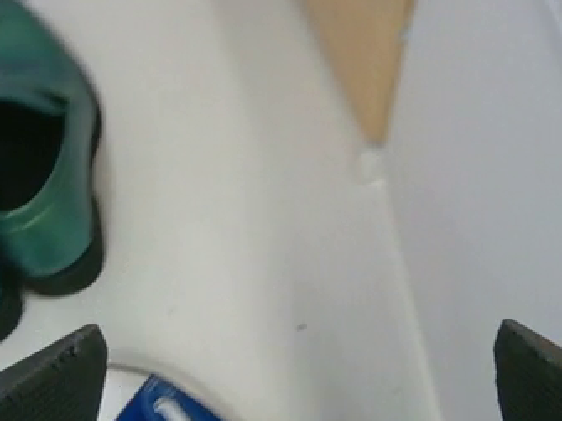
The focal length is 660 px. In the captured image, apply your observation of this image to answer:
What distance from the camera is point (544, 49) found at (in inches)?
10.30

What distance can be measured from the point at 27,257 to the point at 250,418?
200 millimetres

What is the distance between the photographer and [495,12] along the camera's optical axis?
0.986 feet

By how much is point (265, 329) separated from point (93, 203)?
0.172 m

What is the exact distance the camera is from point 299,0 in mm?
678

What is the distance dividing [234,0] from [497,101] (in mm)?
427

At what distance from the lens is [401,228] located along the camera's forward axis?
0.536 meters

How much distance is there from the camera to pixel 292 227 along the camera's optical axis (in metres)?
0.555

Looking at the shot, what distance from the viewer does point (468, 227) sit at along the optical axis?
0.380 meters

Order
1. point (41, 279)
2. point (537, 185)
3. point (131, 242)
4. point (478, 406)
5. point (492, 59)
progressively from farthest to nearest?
1. point (131, 242)
2. point (41, 279)
3. point (478, 406)
4. point (492, 59)
5. point (537, 185)

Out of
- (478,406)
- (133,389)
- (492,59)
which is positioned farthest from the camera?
(133,389)

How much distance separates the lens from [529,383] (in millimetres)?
121

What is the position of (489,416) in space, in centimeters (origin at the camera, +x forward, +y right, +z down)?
(38.4, 12.6, 12.4)

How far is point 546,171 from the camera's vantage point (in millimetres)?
272

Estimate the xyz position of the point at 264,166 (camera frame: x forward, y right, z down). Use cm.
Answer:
(58.4, -1.4, -3.8)

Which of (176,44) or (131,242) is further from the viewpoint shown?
(176,44)

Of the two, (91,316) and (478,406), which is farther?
(91,316)

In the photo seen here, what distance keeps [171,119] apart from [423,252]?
0.267 m

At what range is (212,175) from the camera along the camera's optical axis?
581 mm

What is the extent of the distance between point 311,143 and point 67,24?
0.911 ft

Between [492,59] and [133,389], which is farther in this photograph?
[133,389]

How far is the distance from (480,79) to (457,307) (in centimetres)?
16.0

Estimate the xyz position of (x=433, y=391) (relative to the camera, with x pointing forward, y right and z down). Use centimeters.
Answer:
(48.4, 11.5, 13.7)
